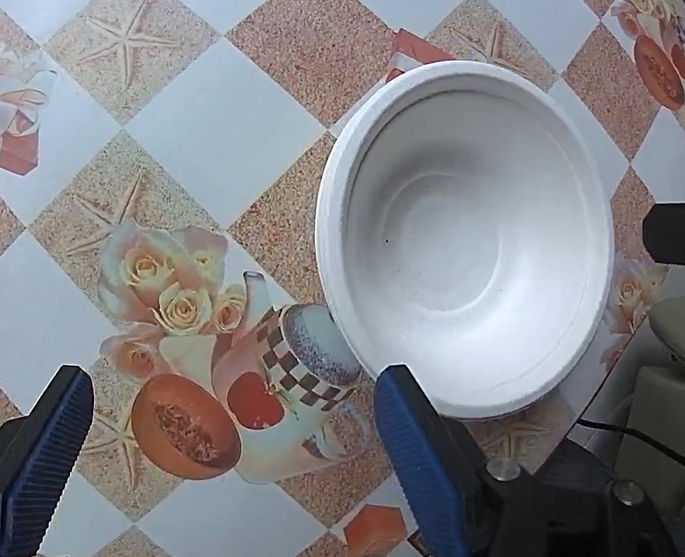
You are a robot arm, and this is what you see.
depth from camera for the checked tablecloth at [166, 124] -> around 0.185 m
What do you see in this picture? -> An empty white bowl sits on a tablecloth patterned with diamonds, starfish and roses, with your blue-and-black gripper fingers at the bottom of the view.
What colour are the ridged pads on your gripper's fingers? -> Dark blue
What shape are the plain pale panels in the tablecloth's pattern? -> Diamonds
